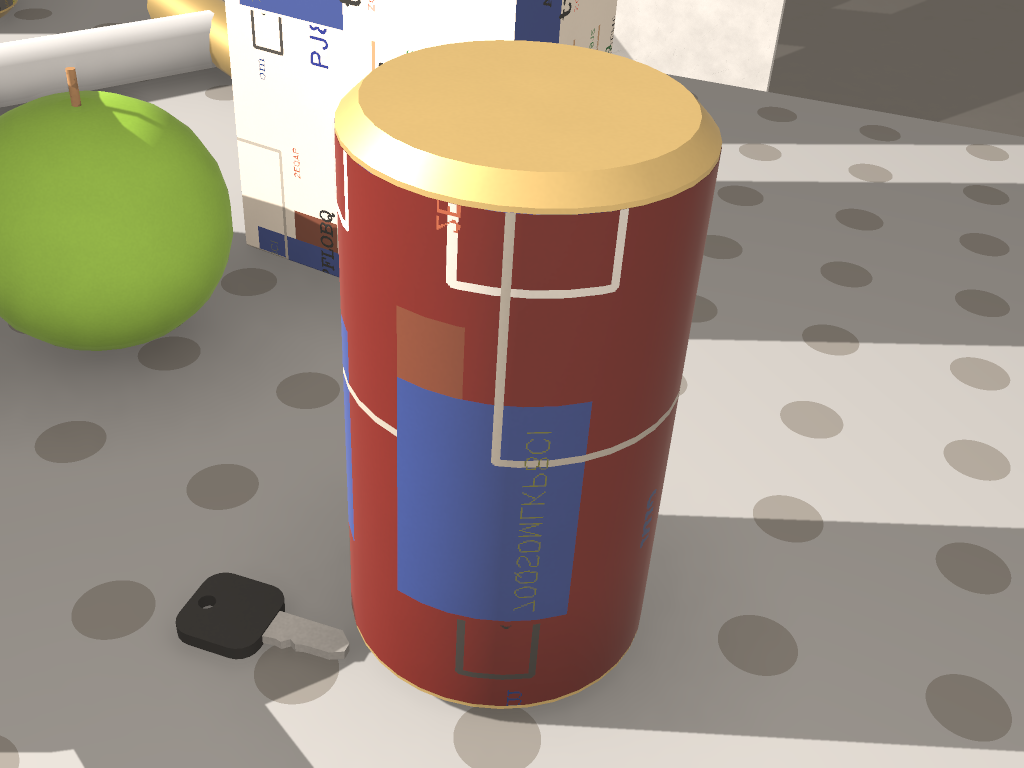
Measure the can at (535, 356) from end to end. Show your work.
Real size ≈ 13.2 cm
Edge pixels: (524, 41), (548, 702)
Apparent size = √((548 − 524)² + (702 − 41)²) = 661 px
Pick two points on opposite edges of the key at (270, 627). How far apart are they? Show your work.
Real size ≈ 3.9 cm
Edge pixels: (187, 602), (348, 651)
Apparent size = √((348 − 187)² + (651 − 602)²) = 168 px
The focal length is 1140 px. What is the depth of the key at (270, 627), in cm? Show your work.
Distance = focal length × real size ÷ apparent size = 1140 × 3.9 ÷ 168 = 26.5 cm
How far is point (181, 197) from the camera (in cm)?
30.8
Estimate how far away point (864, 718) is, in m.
0.243
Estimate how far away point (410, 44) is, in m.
0.320
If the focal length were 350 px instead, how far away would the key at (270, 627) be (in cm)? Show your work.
Distance = focal length × real size ÷ apparent size = 350 × 3.9 ÷ 168 = 8.1 cm
